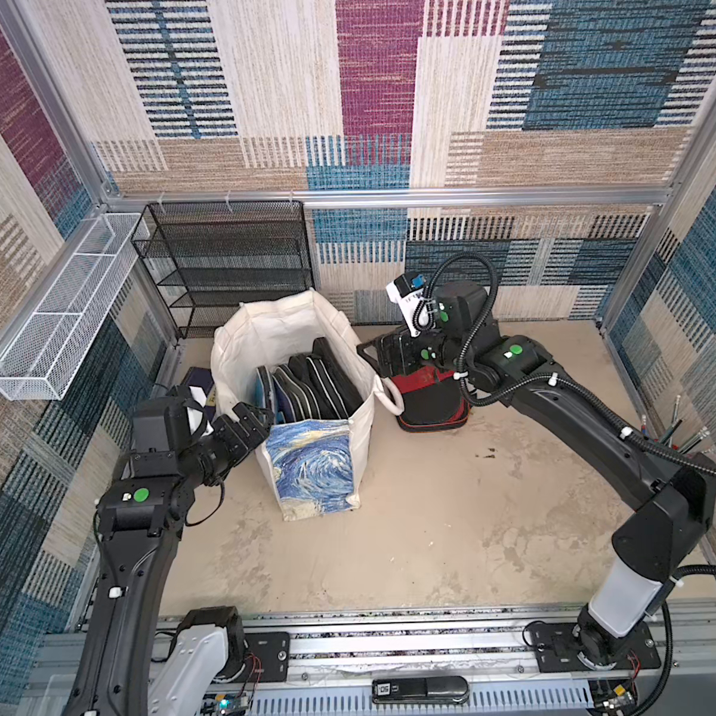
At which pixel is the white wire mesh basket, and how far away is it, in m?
(48, 352), 0.725 m
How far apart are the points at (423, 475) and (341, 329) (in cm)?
35.6
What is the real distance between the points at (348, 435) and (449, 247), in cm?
58.0
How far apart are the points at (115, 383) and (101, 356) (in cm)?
8.2
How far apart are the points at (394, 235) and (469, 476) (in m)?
0.571
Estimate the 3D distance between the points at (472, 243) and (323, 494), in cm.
67.2
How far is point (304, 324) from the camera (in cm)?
94.5
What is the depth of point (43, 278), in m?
0.775
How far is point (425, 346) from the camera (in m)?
0.662
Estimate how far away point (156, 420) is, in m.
0.519
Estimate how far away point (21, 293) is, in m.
0.737
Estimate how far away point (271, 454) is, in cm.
74.8
